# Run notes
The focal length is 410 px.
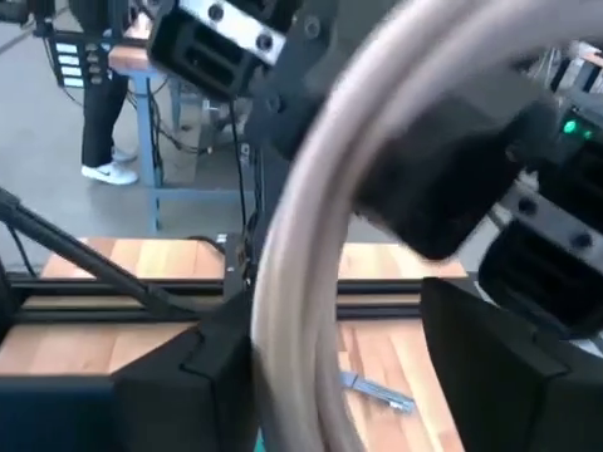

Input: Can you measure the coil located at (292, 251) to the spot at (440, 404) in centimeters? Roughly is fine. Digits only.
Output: 57
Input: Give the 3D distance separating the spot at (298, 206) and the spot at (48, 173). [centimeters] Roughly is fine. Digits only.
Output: 260
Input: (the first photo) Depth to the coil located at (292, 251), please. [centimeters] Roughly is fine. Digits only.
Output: 8
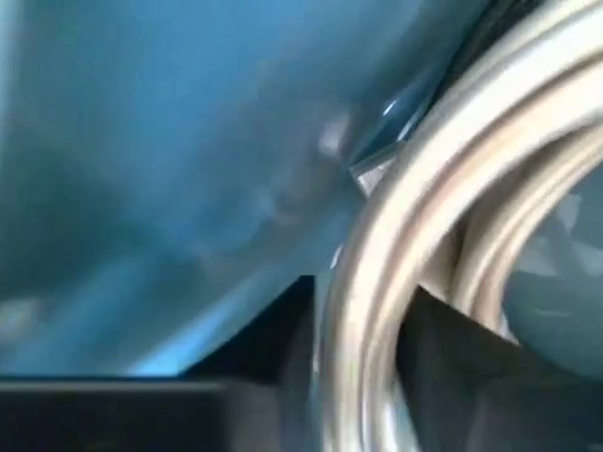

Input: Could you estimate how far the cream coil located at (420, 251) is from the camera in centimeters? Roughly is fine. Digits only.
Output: 9
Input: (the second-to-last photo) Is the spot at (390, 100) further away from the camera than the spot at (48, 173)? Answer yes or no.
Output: No
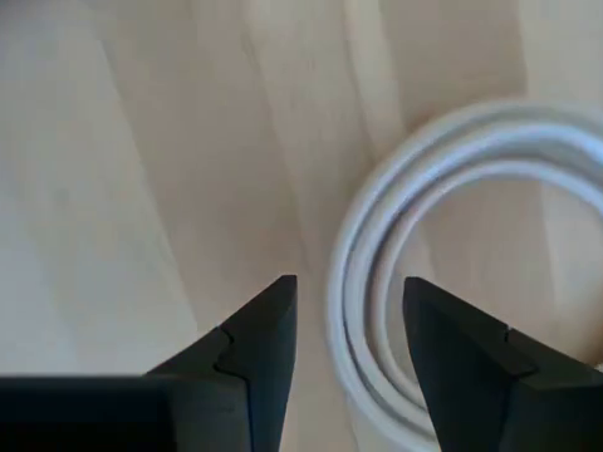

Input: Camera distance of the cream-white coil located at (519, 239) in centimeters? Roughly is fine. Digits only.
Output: 16
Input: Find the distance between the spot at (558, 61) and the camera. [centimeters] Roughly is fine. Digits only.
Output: 15
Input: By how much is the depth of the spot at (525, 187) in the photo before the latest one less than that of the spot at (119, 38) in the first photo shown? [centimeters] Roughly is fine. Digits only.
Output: 161
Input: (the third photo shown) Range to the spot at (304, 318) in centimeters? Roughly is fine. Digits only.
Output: 16
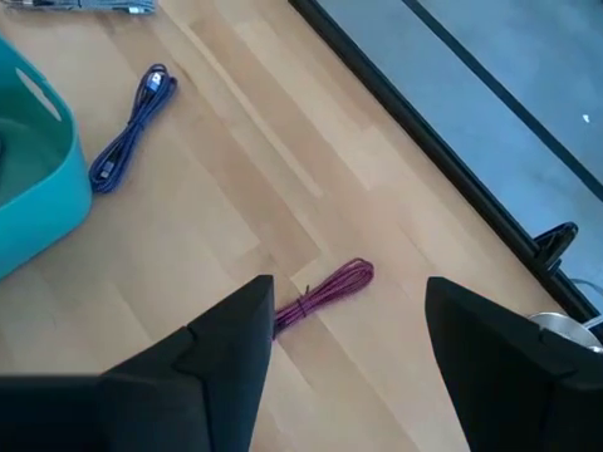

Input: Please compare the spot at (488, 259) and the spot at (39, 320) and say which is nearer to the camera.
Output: spot at (39, 320)
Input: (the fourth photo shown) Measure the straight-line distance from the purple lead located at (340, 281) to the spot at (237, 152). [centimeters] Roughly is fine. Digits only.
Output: 19
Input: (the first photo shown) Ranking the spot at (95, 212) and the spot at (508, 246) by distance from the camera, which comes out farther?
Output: spot at (95, 212)
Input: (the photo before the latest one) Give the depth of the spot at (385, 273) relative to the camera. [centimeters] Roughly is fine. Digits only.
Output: 16
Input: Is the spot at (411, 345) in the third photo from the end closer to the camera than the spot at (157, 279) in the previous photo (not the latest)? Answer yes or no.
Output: Yes
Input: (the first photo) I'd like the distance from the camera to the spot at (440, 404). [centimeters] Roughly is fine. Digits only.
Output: 56
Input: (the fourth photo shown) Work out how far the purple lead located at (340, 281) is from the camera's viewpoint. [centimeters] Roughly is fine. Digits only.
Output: 42
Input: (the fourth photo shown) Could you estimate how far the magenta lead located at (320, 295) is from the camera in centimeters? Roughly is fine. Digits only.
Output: 42
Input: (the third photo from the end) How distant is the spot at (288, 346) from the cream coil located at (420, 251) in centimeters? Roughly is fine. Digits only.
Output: 4
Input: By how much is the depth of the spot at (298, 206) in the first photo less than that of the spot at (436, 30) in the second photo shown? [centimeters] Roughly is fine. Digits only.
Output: 5
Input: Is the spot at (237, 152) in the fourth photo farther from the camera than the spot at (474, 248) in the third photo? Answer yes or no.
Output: Yes
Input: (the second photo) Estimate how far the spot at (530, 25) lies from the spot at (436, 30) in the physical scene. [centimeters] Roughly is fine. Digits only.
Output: 5
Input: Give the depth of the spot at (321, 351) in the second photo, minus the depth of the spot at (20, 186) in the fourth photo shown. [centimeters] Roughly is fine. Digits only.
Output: -32
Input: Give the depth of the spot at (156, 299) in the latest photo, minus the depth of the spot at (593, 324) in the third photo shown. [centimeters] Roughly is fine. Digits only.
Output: 23
